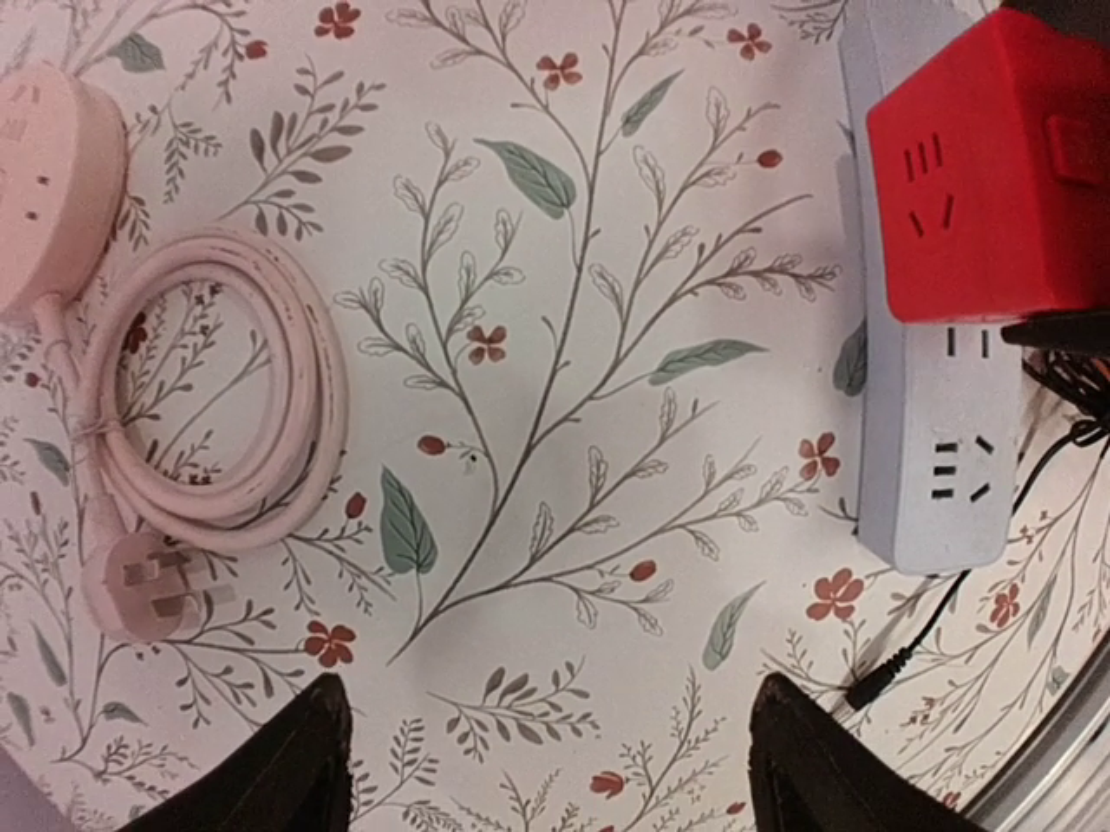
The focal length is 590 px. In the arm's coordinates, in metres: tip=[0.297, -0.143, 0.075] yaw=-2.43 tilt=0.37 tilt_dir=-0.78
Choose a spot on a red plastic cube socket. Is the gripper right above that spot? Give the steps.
Red plastic cube socket: pixel (992, 139)
Spot straight below the gripper: (560, 571)
Offset right in the picture ≈ 0.084 m
Offset up in the picture ≈ 0.103 m
Picture right, in the arm's axes = (cos(yaw), sin(yaw)) = (cos(-2.43), sin(-2.43)) = (-0.757, -0.653)
Picture up, in the arm's axes = (-sin(yaw), cos(yaw)) = (0.653, -0.757)
Move = offset right × picture right + offset up × picture up = 0.084 × (-0.757, -0.653) + 0.103 × (0.653, -0.757) = (0.004, -0.133) m
Goal = tip + move = (0.297, -0.143) + (0.004, -0.133) = (0.301, -0.276) m
Length of the move = √(0.004² + (-0.133)²) = 0.133 m
Lined up (within 0.02 m)? 0.133 ≥ 0.02, so no
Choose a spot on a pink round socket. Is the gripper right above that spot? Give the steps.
Pink round socket: pixel (63, 139)
Spot straight below the gripper: (560, 571)
Offset right in the picture ≈ -0.167 m
Offset up in the picture ≈ 0.140 m
Picture right, in the arm's axes = (cos(yaw), sin(yaw)) = (cos(-2.43), sin(-2.43)) = (-0.757, -0.653)
Picture up, in the arm's axes = (-sin(yaw), cos(yaw)) = (0.653, -0.757)
Move = offset right × picture right + offset up × picture up = -0.167 × (-0.757, -0.653) + 0.140 × (0.653, -0.757) = (0.218, 0.003) m
Goal = tip + move = (0.297, -0.143) + (0.218, 0.003) = (0.515, -0.140) m
Length of the move = √(0.218² + 0.003²) = 0.218 m
Lined up (within 0.02 m)? 0.218 ≥ 0.02, so no
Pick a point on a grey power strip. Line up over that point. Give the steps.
Grey power strip: pixel (942, 406)
Spot straight below the gripper: (560, 571)
Offset right in the picture ≈ 0.103 m
Offset up in the picture ≈ 0.050 m
Picture right, in the arm's axes = (cos(yaw), sin(yaw)) = (cos(-2.43), sin(-2.43)) = (-0.757, -0.653)
Picture up, in the arm's axes = (-sin(yaw), cos(yaw)) = (0.653, -0.757)
Move = offset right × picture right + offset up × picture up = 0.103 × (-0.757, -0.653) + 0.050 × (0.653, -0.757) = (-0.045, -0.105) m
Goal = tip + move = (0.297, -0.143) + (-0.045, -0.105) = (0.252, -0.248) m
Length of the move = √((-0.045)² + (-0.105)²) = 0.114 m
Lined up before the move (within 0.02 m)? 0.114 ≥ 0.02, so no
